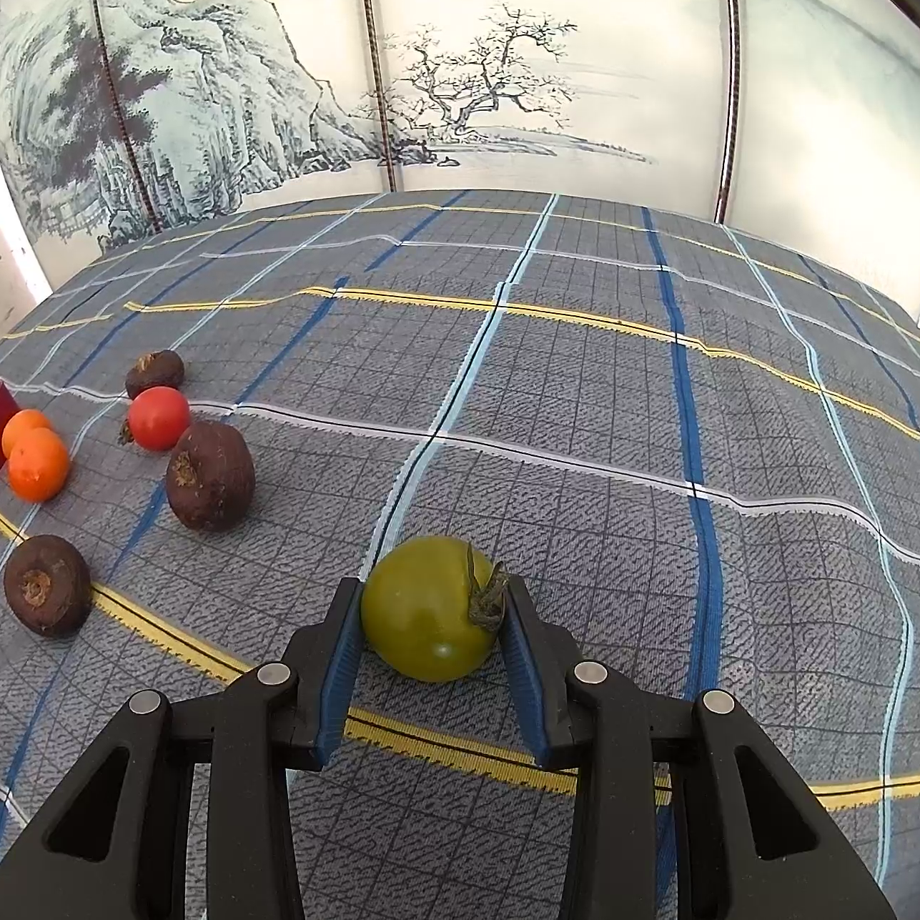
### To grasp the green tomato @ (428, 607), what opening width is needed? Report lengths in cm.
~3.6 cm

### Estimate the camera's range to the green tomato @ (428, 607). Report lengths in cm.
~10.2 cm

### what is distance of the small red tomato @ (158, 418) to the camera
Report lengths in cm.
~17.2 cm

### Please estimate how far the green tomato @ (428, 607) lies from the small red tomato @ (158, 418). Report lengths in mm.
~153 mm

